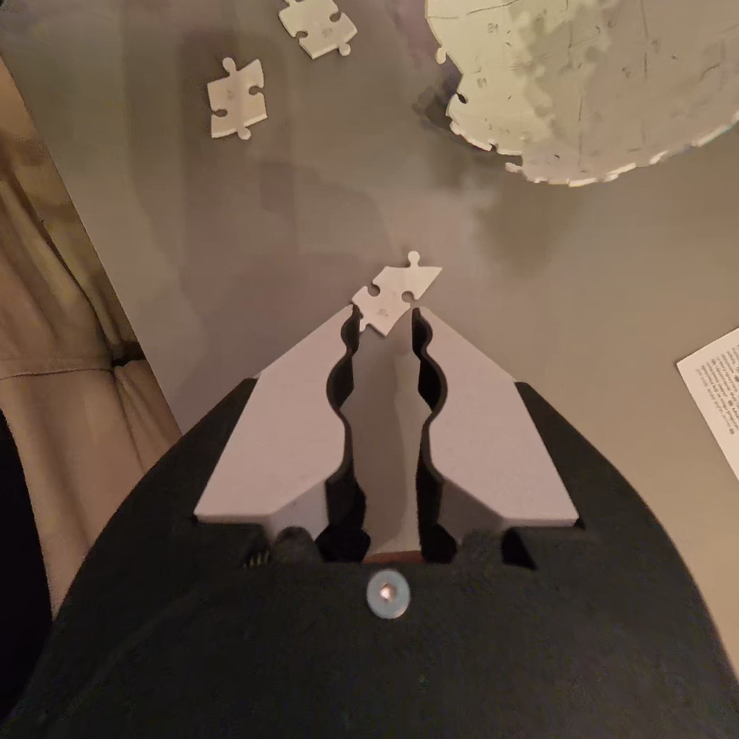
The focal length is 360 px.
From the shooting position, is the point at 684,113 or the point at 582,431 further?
the point at 582,431

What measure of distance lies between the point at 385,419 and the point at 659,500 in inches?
5.30

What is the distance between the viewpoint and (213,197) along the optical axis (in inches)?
6.50

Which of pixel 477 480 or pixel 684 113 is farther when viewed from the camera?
pixel 684 113

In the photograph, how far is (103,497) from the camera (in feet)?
0.561

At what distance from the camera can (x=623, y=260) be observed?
169mm

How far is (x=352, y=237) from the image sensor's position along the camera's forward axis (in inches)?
6.56

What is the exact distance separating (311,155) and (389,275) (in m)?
0.069

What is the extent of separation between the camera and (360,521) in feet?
0.539

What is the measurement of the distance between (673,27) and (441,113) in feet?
0.295

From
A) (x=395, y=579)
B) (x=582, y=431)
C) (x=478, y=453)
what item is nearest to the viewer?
(x=395, y=579)

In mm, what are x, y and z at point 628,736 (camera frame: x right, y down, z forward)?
(28, 39, 40)

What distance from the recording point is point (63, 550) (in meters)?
0.159

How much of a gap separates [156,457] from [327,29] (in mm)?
227

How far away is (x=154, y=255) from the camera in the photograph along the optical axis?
0.164 meters

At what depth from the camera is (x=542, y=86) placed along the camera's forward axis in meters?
0.151

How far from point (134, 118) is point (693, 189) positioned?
27.5 centimetres

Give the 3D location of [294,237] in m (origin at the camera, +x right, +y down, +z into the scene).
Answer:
(-0.034, -0.062, 0.166)

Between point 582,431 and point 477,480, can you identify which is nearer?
point 477,480

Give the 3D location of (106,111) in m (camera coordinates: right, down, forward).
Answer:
(-0.120, -0.119, 0.164)

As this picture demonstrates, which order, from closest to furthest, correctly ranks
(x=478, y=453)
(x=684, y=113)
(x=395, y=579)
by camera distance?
(x=395, y=579) < (x=478, y=453) < (x=684, y=113)

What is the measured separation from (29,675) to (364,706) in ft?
0.596

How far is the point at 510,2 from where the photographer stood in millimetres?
141
